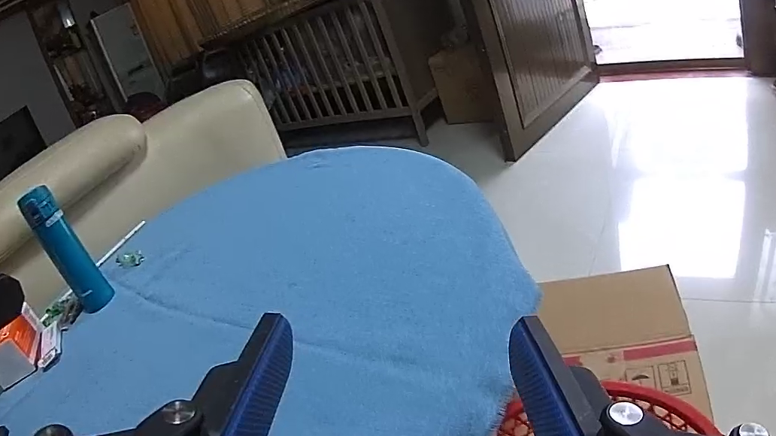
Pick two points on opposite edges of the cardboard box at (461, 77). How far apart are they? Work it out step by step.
Actual size ≈ 39.4 cm
Edges: (452, 49), (475, 121)
Size in the image = √((475 − 452)² + (121 − 49)²) = 76 px
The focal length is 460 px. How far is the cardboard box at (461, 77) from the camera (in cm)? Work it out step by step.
Depth = focal length × actual size / size in the image = 460 × 39.4 / 76 = 238.5 cm
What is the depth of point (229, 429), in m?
0.069
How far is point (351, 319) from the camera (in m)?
0.445
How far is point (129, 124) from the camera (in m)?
0.936
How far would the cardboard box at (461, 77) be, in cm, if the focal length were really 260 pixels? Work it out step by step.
Depth = focal length × actual size / size in the image = 260 × 39.4 / 76 = 134.8 cm
